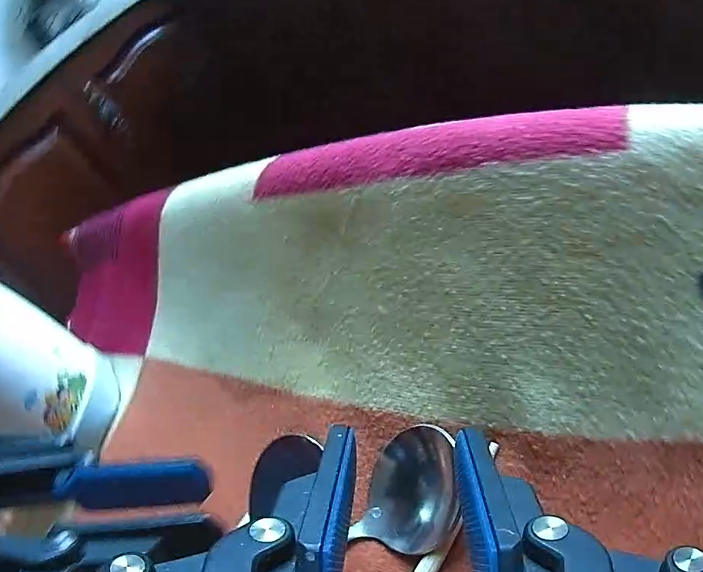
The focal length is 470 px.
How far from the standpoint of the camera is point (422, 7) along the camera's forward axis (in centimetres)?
73.6

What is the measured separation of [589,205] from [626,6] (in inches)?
27.12

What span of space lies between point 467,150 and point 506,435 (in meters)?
0.093

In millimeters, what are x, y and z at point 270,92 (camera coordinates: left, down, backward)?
(209, -483, -1086)

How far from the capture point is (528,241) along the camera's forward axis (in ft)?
0.437

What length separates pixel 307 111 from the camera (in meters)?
1.092

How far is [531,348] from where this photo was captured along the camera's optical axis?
0.130m

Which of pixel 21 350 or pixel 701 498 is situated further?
pixel 21 350

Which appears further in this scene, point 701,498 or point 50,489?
point 50,489

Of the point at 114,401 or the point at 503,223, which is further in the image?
the point at 114,401

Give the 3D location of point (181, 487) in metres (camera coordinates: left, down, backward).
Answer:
(0.065, 0.073, -0.154)

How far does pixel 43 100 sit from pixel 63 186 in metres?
0.175

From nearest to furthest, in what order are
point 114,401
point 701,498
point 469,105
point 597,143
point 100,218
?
point 701,498
point 597,143
point 114,401
point 100,218
point 469,105

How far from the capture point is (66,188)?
0.752m

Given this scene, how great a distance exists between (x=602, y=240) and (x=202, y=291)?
0.639 ft

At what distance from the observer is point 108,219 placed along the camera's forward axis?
34.5 centimetres

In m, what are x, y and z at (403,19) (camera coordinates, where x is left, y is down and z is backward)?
(-0.086, -0.506, -0.776)

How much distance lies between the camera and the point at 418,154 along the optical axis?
161 mm

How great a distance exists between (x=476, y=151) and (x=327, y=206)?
65 mm

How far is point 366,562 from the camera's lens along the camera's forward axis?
131mm

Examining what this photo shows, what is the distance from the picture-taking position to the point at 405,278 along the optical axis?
0.528 feet

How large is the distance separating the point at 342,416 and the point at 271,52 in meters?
1.016

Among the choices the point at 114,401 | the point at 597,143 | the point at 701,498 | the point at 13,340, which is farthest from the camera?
the point at 114,401
